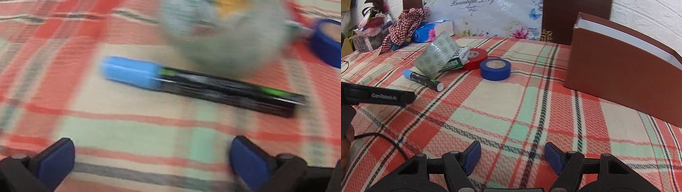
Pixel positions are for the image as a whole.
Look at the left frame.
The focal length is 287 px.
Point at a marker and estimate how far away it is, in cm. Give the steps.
Position in the image: (200, 86)
Endpoints: (199, 98), (204, 74)
Apparent size = sqrt((204 - 199)^2 + (98 - 74)^2) = 25 px
True size ≈ 1.6 cm
Depth = focal length * true size / apparent size = 287 * 1.6 / 25 = 18.4 cm
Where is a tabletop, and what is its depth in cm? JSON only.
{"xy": [4, 72], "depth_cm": 21.1}
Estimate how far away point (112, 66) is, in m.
0.197
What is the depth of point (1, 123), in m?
0.171
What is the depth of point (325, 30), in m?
0.218
